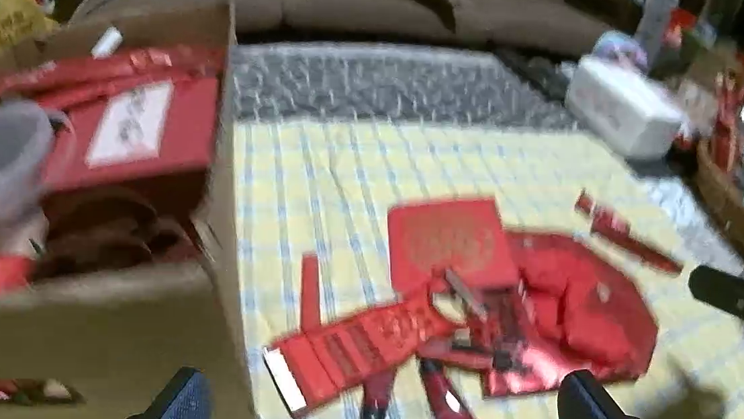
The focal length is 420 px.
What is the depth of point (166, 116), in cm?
24.2
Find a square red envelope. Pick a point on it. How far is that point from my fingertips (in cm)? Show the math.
Where the fingertips would meet: at (382, 360), depth ≈ 13.1 cm
Square red envelope: at (448, 239), depth ≈ 33.3 cm
Ahead = object depth - fingertip depth = 33.3 - 13.1 = 20.2 cm
Right of the fingertips ≈ 5.3 cm
Down from the fingertips ≈ -4.5 cm
Distance = √(ahead² + right² + down²) = √(20.2² + 5.3² + (-4.5)²) = 21.4 cm
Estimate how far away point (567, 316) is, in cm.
27.5
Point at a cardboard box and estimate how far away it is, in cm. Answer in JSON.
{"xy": [51, 323], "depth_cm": 10.7}
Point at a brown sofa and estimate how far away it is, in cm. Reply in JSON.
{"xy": [365, 7], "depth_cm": 96.8}
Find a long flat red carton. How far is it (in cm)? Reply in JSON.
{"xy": [346, 358], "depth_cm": 24.9}
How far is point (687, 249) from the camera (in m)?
0.418
